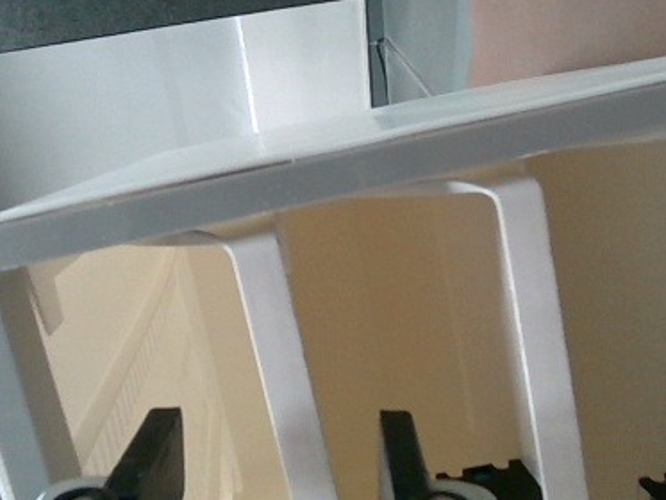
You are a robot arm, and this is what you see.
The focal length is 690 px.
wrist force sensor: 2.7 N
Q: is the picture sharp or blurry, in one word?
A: blurry
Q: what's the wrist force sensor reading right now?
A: 2.7 N
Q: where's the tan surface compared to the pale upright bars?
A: the tan surface is behind the upright bars.
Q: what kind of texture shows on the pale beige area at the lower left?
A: it has a row of fine ridges running along it.
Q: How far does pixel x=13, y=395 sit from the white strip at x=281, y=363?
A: 6.2 centimetres.
